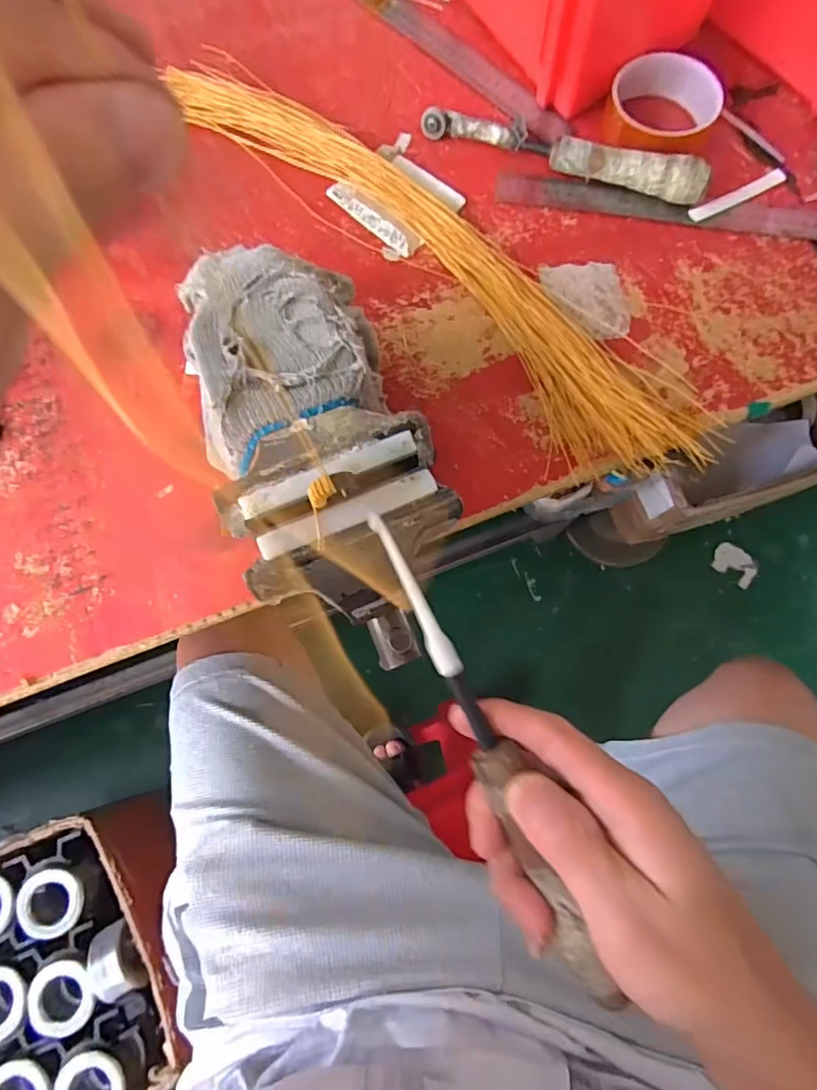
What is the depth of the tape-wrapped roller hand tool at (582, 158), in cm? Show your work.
Edge pixels: (421, 115), (707, 187)
Physical span parallel to the image plane ≈ 23.0 cm
Span in pixels = √((707 - 421)² + (187 - 115)²) = 295 px
Focal length ≈ 550 px
Depth = focal length × physical span / span in pixels = 550 × 23.0 / 295 = 42.9 cm
